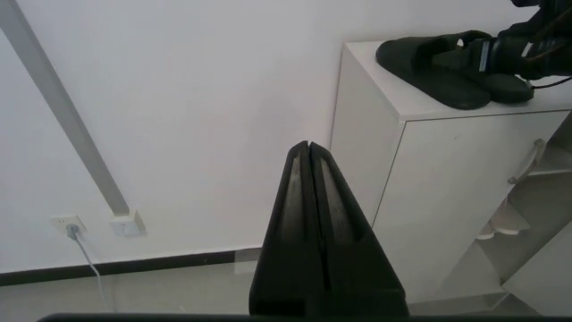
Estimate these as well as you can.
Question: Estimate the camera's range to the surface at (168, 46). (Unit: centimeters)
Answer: 53.6 centimeters.

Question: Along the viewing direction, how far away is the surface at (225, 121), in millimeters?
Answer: 658 millimeters.

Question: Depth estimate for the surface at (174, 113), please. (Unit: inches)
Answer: 24.8 inches.

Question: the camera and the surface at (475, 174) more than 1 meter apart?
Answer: No.

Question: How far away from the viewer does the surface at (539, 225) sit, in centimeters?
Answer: 73.4 centimeters.

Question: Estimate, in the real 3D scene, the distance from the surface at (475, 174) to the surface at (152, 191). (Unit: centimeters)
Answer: 73.7 centimeters.

